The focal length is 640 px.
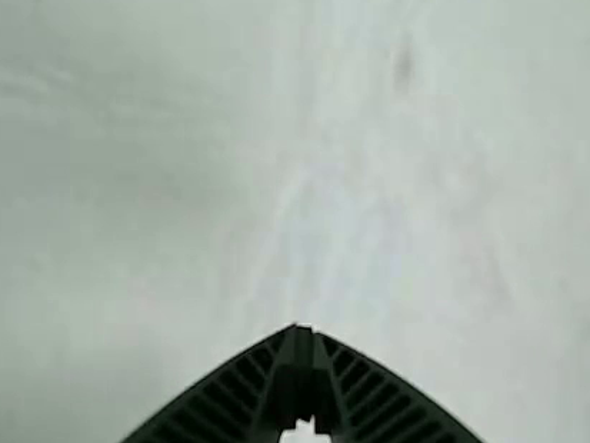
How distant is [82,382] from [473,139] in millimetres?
132

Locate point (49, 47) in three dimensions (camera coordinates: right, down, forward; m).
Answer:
(-0.068, -0.048, 0.190)

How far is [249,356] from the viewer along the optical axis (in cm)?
11.8

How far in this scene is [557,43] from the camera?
17.4cm

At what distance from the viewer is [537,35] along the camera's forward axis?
175 millimetres

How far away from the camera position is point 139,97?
18.7cm

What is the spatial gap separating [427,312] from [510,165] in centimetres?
4.7

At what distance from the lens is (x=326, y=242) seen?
7.17 inches

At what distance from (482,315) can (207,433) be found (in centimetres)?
10.3

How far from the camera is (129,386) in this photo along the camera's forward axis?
0.19 meters

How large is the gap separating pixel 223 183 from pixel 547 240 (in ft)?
0.30

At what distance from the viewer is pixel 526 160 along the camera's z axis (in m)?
0.17

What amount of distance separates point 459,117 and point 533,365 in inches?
2.85

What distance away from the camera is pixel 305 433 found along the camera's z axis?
0.18 metres

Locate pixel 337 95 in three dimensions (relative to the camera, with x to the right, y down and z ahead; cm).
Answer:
(1.2, -3.5, 18.1)

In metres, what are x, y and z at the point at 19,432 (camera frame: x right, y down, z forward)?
(-0.080, 0.062, 0.193)

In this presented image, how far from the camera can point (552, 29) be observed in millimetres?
175

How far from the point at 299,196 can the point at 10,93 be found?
0.09 metres
